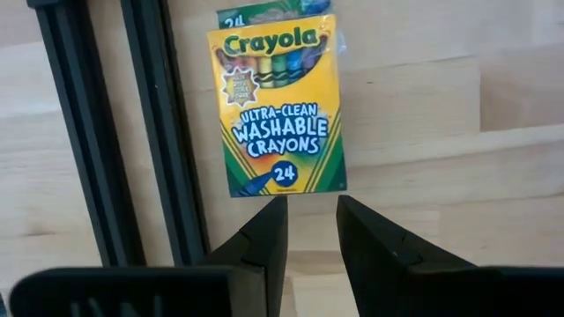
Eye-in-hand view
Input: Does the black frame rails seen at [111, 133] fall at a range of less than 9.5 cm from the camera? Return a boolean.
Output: false
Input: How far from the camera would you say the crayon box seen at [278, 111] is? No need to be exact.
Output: around 16 cm
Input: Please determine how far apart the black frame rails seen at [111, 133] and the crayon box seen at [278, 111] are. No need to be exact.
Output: around 13 cm
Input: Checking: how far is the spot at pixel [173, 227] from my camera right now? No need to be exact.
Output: around 20 cm
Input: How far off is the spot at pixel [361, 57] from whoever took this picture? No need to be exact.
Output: around 18 cm
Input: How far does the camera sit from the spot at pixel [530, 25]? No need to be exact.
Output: around 17 cm
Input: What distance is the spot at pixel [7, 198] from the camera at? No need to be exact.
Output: around 23 cm
